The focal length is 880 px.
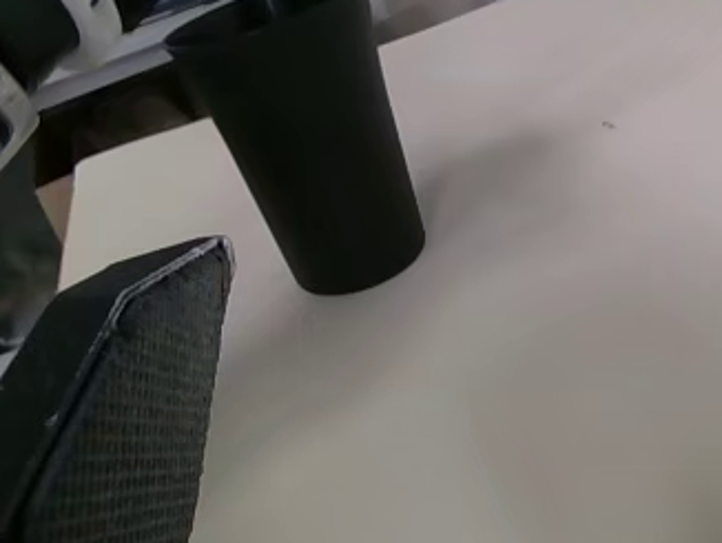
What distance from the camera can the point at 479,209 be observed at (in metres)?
0.39

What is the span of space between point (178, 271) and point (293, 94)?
0.22 meters

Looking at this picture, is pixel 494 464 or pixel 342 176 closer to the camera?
pixel 494 464

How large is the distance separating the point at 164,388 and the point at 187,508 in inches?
0.55

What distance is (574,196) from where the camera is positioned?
36.7cm

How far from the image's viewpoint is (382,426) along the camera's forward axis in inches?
10.97

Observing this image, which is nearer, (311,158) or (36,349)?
(36,349)

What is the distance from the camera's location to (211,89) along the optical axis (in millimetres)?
298

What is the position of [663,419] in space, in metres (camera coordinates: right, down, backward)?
(0.083, 0.041, -0.235)

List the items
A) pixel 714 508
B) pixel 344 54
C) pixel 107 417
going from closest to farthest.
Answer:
pixel 107 417
pixel 714 508
pixel 344 54

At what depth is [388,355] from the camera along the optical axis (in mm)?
313

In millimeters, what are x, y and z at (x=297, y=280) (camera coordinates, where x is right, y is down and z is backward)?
(-26, 3, -372)

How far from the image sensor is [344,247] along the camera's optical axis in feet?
1.13

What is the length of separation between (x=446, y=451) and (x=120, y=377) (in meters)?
0.20

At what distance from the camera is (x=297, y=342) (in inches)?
13.42

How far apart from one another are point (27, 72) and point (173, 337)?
0.694 feet

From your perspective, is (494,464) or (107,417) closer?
(107,417)

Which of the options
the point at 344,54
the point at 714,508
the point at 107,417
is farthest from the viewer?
the point at 344,54

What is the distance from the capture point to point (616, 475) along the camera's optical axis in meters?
0.23

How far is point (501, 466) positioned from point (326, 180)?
0.13 metres

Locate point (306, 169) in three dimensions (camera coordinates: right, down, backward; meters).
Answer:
(-0.019, -0.038, -0.322)

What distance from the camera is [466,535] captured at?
22.8cm

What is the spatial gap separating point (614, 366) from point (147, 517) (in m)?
0.21
